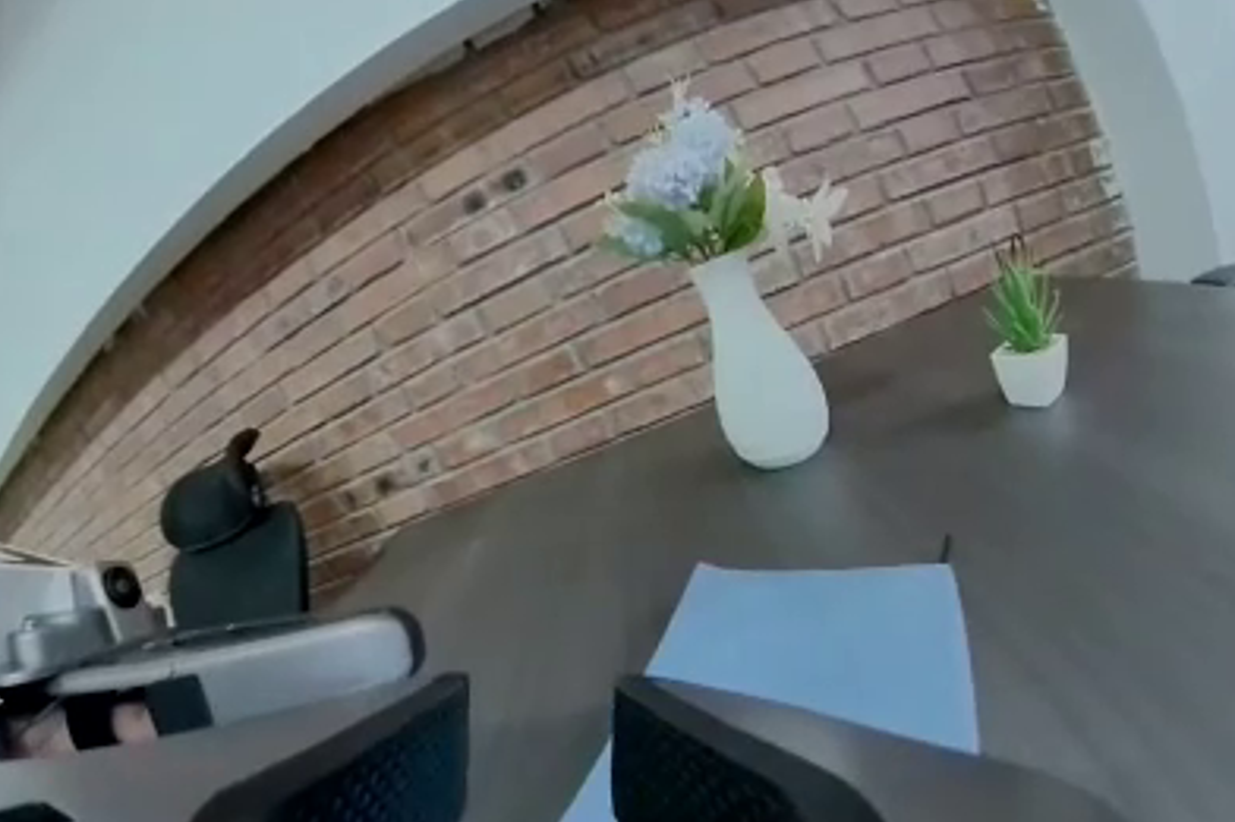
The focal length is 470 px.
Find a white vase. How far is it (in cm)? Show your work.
Position in the image: (770, 401)
Endpoints: (714, 374), (798, 347)
Size in the image = sqrt((798 - 714)^2 + (374 - 347)^2) = 88 px
Real size ≈ 8.0 cm
Depth = focal length * real size / size in the image = 470 * 8.0 / 88 = 42.7 cm
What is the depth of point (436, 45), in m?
0.552
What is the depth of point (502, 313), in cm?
72.3
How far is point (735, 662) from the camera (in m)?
0.227
